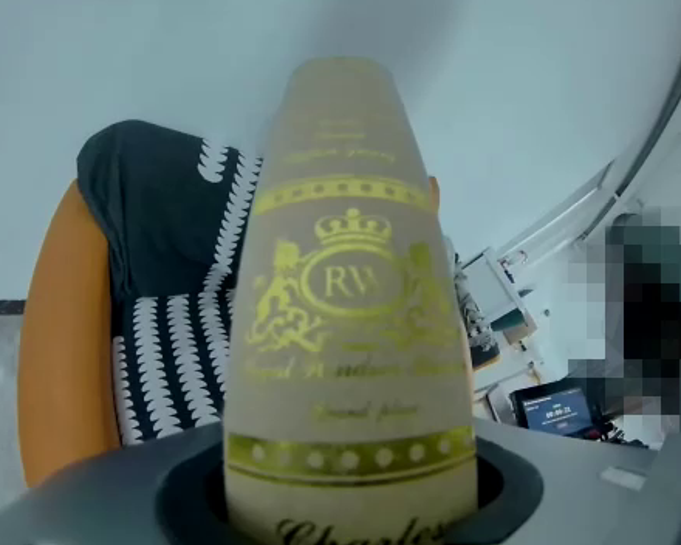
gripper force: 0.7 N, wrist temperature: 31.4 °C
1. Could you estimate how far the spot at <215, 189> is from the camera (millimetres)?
376
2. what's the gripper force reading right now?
0.7 N
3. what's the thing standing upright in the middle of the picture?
a bottle with gold print
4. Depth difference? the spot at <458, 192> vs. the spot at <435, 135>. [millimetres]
267
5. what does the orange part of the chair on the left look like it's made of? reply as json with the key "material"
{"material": "plastic"}
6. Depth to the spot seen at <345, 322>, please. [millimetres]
50
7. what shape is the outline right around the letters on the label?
an oval
